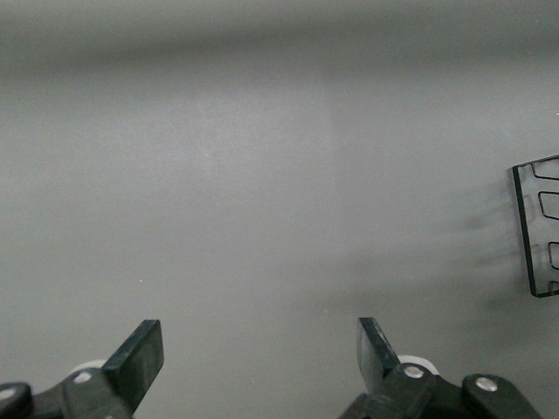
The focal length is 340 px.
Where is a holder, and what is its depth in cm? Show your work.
Pixel: (534, 229)
Edges: (533, 161), (533, 295)
Apparent span = 295 - 161 = 134 px
Real span: about 22.7 cm
Distance from the camera = focal length * real span / apparent span = 340 * 22.7 / 134 = 57.6 cm
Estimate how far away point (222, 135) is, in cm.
56.7
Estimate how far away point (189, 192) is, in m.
0.58
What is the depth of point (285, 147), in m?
0.57
